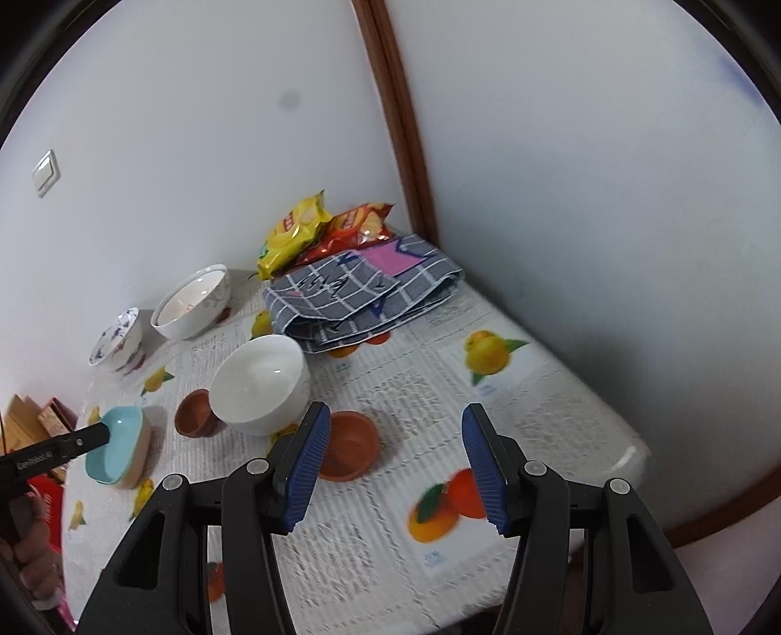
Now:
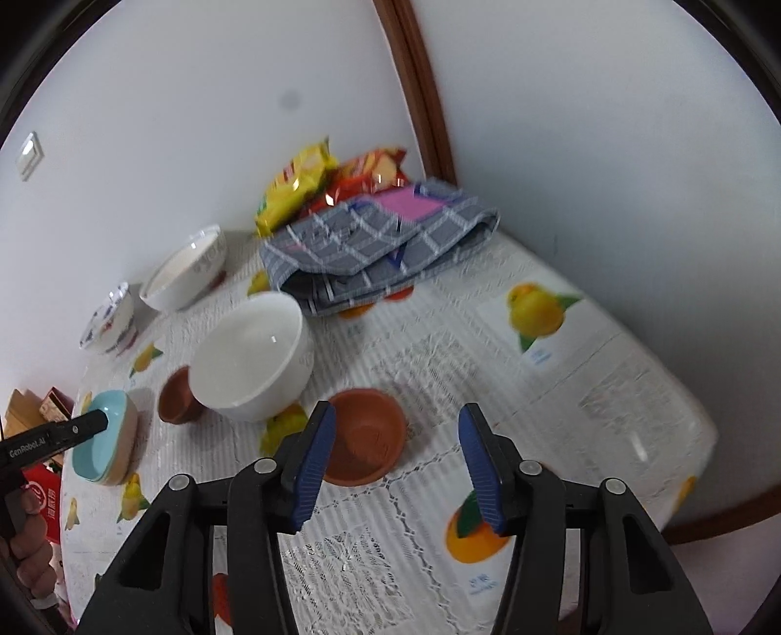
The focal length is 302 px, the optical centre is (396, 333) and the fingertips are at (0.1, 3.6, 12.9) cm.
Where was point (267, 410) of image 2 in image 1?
[273, 428]
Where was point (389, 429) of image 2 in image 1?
[366, 442]
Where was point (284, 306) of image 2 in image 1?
[286, 345]
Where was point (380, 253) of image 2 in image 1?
[365, 304]
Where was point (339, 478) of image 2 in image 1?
[327, 475]
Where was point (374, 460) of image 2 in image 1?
[355, 464]
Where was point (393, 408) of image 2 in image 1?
[370, 427]
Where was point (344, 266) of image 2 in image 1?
[335, 314]
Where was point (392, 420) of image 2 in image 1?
[369, 436]
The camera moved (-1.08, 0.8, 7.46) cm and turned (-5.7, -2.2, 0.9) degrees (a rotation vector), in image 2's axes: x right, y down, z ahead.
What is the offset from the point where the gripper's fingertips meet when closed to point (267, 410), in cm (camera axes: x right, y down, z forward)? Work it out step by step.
In image 1: (273, 428)
Lens distortion: too large to triangulate
Depth by eye ≈ 21.1 cm
Right of the camera ≈ -9.8 cm
Down from the camera ≈ 5.9 cm
From the fingertips = (right, down, depth) − fingertips = (-9.8, 5.9, 21.1) − (0.1, 3.6, 12.9) = (-9.9, 2.3, 8.2) cm
If I closed now, would that point be between the fingertips? no
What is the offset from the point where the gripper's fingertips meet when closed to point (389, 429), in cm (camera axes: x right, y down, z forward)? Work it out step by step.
In image 1: (366, 442)
Lens distortion: too large to triangulate
Depth by eye ≈ 19.9 cm
Right of the camera ≈ -0.5 cm
Down from the camera ≈ 6.5 cm
From the fingertips = (right, down, depth) − fingertips = (-0.5, 6.5, 19.9) − (0.1, 3.6, 12.9) = (-0.6, 2.9, 7.0) cm
If I closed now, would that point be between the fingertips? no
